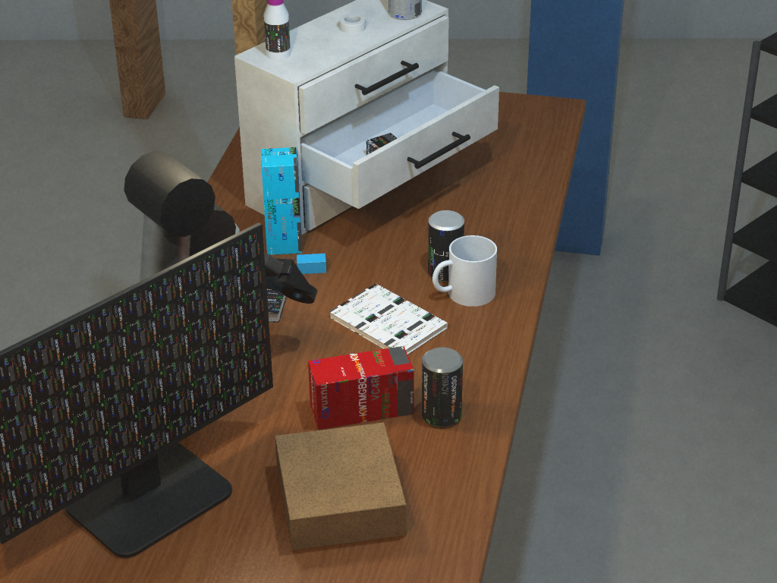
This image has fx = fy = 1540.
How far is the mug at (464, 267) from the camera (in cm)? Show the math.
Real size ≈ 12.7 cm
Edge pixels: (463, 304), (466, 236)
Size in the image = √((466 − 463)² + (304 − 236)²) = 68 px
Distance = focal length × real size ÷ size in the image = 1540 × 12.7 ÷ 68 = 287.6 cm
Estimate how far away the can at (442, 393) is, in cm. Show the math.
Real size ≈ 13.2 cm
Edge pixels: (442, 348), (442, 427)
Size in the image = 427 − 348 = 79 px
Distance = focal length × real size ÷ size in the image = 1540 × 13.2 ÷ 79 = 257.3 cm
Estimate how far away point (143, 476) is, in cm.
237.7
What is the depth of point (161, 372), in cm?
229.1
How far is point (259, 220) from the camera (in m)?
3.049
